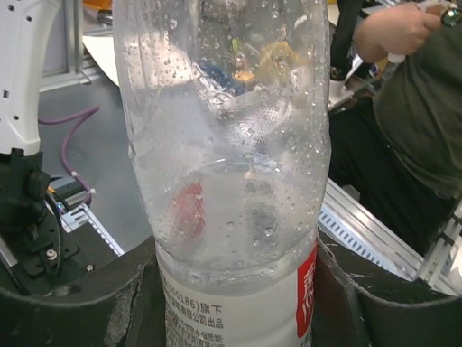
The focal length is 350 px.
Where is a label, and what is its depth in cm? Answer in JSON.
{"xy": [231, 345], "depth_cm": 8.9}
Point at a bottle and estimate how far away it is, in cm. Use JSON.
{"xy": [229, 152], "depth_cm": 7.9}
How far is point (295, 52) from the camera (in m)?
0.080
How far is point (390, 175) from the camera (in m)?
0.860
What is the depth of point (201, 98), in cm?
7.8
